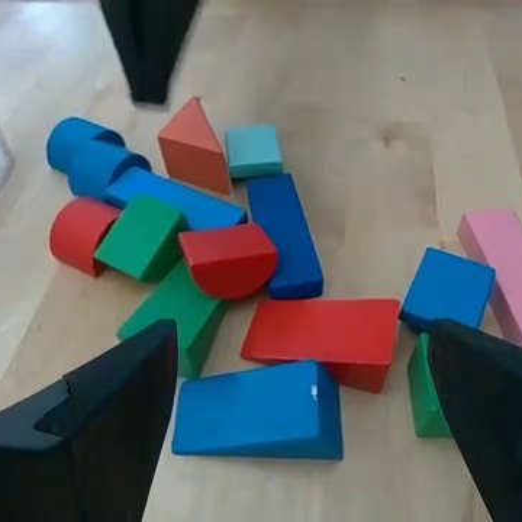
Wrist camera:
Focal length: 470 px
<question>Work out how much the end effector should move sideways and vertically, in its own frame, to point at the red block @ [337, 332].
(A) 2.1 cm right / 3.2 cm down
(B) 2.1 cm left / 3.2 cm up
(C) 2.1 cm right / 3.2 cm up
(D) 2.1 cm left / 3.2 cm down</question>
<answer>A</answer>
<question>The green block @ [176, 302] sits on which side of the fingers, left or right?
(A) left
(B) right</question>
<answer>A</answer>
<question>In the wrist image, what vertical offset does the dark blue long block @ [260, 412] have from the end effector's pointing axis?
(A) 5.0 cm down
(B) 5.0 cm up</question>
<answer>A</answer>
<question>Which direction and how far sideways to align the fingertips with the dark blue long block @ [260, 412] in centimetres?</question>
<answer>0.9 cm left</answer>
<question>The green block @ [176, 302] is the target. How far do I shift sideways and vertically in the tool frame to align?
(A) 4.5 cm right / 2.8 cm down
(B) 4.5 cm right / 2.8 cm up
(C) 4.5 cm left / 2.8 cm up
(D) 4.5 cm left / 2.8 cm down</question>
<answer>D</answer>
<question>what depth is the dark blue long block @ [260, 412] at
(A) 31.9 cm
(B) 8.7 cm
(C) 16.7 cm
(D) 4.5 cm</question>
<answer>C</answer>
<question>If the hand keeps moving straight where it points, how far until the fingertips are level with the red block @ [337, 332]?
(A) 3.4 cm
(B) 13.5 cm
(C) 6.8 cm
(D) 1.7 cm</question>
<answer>C</answer>
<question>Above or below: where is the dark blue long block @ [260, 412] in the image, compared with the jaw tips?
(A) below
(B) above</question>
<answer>A</answer>
